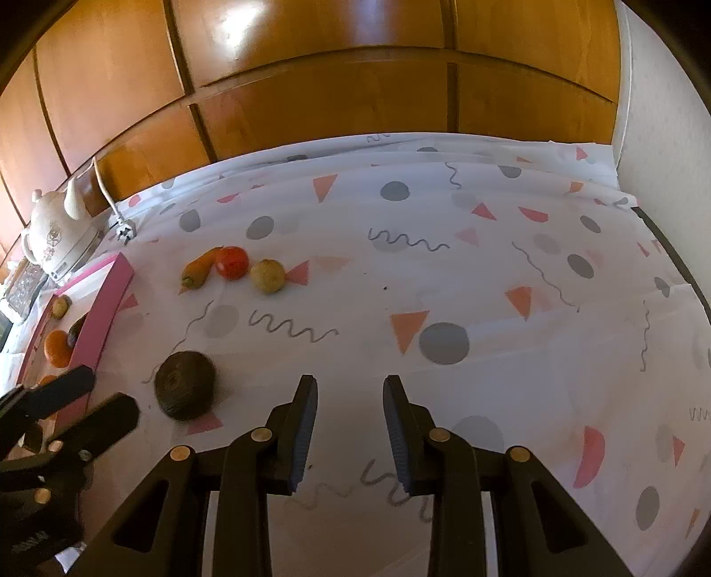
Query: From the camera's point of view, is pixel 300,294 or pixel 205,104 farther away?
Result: pixel 205,104
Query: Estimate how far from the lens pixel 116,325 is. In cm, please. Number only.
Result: 19.3
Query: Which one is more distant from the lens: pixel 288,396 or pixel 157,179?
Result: pixel 157,179
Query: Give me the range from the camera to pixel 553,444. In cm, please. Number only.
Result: 10.3
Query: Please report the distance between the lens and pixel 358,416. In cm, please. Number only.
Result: 13.3
